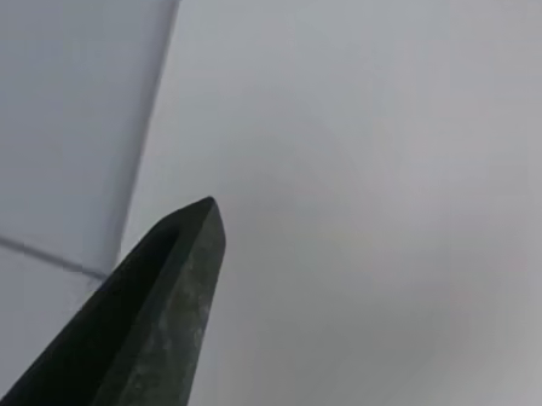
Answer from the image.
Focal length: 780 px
(1) From where this photo was taken, how far away is the surface at (23,109)?
(1) 0.144 m
(2) 0.225 m
(3) 0.351 m
Solution: 3
(2) Find the depth of the surface at (401,65).
(1) 1.347 m
(2) 2.589 m
(3) 0.364 m
(4) 0.700 m
Solution: 3
(3) Give me the range from the camera to the surface at (116,21).
(1) 0.405 m
(2) 0.708 m
Solution: 1
